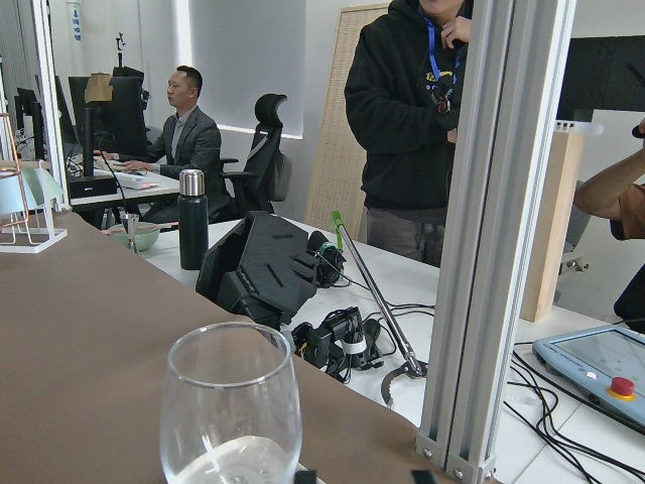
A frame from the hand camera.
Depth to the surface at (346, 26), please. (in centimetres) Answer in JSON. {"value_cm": 259.9}
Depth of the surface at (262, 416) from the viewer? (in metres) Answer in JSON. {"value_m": 0.234}
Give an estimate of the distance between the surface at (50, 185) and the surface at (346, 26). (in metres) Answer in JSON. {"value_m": 2.047}
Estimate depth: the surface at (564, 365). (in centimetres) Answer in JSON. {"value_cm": 74.9}
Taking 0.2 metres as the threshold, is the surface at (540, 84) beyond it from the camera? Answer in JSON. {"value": true}
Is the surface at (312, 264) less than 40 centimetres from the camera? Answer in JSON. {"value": false}
